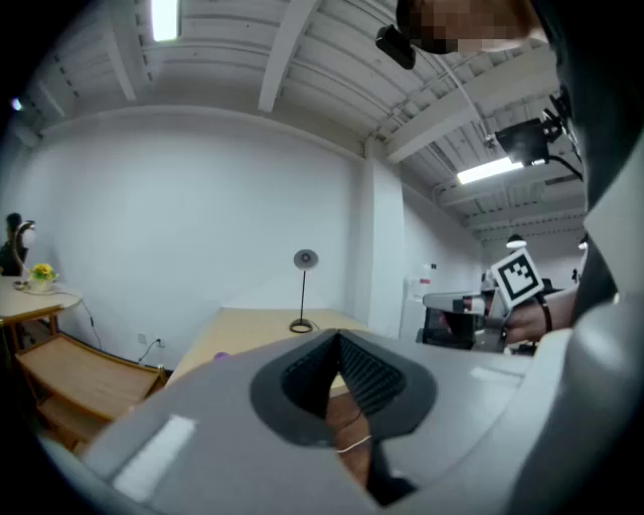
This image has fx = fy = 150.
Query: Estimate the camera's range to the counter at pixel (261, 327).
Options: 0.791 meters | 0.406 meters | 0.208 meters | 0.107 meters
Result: 0.791 meters
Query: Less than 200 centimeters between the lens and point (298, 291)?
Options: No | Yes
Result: Yes
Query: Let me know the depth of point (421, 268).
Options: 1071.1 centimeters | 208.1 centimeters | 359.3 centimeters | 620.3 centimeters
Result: 208.1 centimeters
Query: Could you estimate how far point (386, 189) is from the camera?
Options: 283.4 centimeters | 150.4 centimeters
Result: 150.4 centimeters
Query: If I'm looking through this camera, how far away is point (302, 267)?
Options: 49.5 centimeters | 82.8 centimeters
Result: 82.8 centimeters
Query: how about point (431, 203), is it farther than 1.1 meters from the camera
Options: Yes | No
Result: Yes
